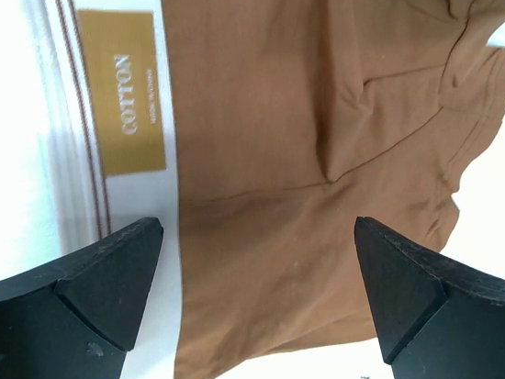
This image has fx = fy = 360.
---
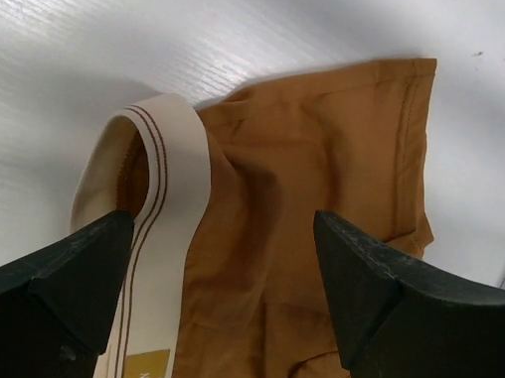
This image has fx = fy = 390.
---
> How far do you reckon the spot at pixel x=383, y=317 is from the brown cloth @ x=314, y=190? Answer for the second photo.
Around 0.130 m.
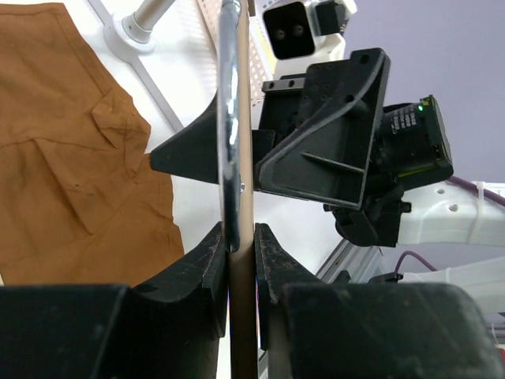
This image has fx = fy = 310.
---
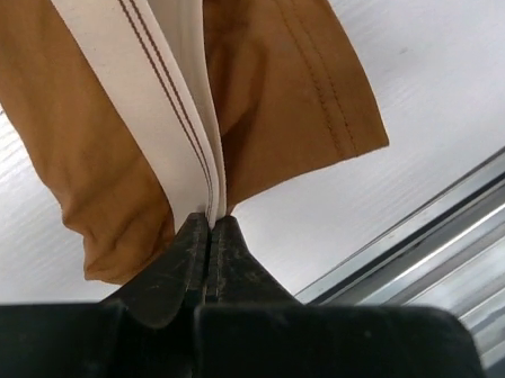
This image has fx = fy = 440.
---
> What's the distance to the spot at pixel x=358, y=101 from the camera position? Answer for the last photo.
Around 0.203 m.
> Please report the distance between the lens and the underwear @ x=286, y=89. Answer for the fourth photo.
Around 0.196 m.
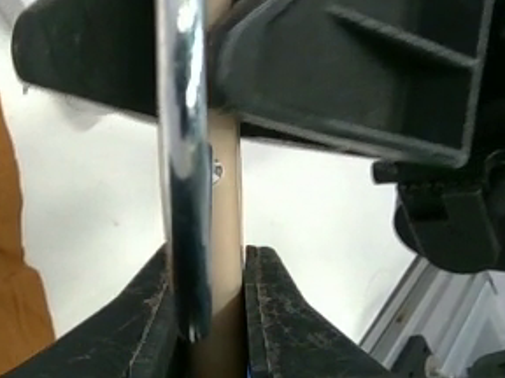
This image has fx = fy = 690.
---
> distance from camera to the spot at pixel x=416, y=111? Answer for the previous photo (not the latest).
Around 0.235 m.
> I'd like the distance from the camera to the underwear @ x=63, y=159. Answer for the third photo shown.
Around 0.295 m.
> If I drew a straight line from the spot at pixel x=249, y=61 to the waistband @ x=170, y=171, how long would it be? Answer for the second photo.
Around 0.069 m.
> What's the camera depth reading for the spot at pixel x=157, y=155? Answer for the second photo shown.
Around 0.144 m.
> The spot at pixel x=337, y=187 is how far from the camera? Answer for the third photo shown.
Around 0.193 m.
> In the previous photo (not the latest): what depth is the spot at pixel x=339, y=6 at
Around 0.217 m.
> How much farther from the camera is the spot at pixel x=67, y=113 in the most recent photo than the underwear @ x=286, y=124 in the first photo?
0.231 m.
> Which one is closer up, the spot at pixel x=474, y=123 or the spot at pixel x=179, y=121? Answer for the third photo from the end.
The spot at pixel x=179, y=121.
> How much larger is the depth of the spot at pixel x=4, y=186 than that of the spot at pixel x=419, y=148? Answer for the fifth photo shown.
Around 0.185 m.
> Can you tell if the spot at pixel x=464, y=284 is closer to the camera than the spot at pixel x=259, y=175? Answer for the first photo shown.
Yes.
